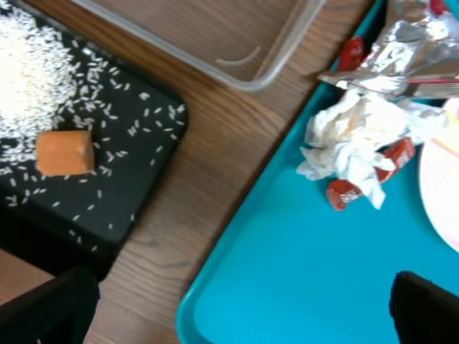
Q1. Measure the sideways offset of the black tray at column 120, row 195 from the jaws. A rough figure will do.
A1. Around 11 centimeters left.

Q2. Give me the side offset to the orange cube at column 66, row 152, measured from the fingertips. A rough figure will do.
A2. About 15 centimeters left.

Q3. Is the black tray at column 120, row 195 still farther away than 13 centimeters along the line the tool tip is pointing? (Y/N)
A3. Y.

Q4. If the end effector travels 10 centimeters straight along where it's pointed, does it stop short of the orange cube at column 66, row 152? (Y/N)
A4. Y.

